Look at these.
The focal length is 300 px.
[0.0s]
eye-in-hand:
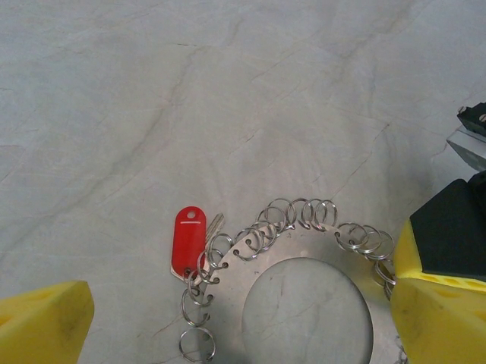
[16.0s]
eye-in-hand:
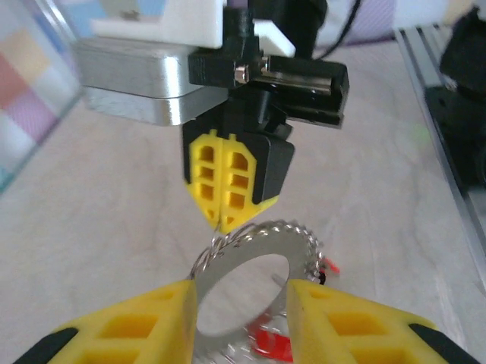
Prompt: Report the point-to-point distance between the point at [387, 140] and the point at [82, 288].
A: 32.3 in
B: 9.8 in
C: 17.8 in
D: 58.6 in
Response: C

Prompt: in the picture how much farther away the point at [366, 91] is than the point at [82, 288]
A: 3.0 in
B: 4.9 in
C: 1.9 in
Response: B

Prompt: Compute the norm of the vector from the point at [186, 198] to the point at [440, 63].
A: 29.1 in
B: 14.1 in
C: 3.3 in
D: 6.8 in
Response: B

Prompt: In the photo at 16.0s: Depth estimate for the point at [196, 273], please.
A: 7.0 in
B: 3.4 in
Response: A

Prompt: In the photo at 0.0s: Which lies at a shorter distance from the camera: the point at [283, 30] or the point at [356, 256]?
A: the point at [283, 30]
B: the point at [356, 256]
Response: B

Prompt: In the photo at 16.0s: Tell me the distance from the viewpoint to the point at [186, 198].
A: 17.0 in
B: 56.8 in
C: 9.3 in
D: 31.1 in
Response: A

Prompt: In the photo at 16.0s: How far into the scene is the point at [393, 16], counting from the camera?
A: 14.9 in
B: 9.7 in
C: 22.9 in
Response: C

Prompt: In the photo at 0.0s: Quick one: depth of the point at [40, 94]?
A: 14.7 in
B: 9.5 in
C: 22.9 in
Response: B

